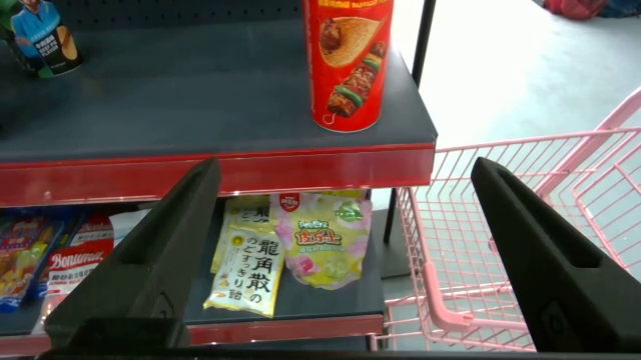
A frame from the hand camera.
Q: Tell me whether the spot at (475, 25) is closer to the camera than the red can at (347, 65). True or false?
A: False
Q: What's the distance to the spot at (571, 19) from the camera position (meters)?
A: Approximately 2.560 m
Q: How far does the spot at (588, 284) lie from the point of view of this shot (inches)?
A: Approximately 2.9 in
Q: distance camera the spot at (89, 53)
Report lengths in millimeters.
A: Approximately 418 mm
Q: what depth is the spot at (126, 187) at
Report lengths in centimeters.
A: Approximately 28.8 cm
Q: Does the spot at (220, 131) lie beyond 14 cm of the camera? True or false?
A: True
